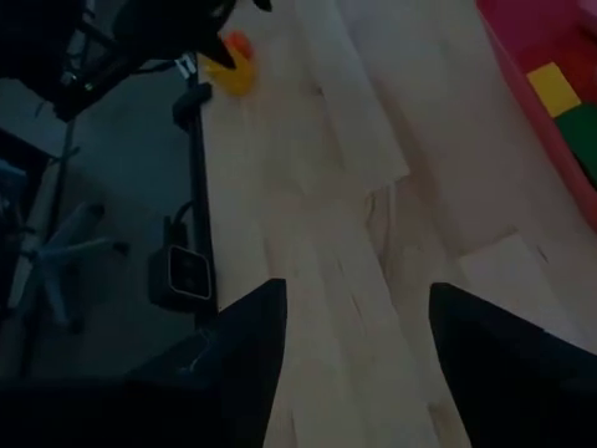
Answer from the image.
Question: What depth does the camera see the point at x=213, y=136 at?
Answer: 46.2 centimetres

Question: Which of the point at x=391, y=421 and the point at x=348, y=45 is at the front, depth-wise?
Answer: The point at x=391, y=421

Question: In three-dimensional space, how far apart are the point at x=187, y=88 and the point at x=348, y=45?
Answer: 22.8 centimetres

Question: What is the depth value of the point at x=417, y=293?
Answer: 26.6 centimetres

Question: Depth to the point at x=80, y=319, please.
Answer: 192.9 centimetres

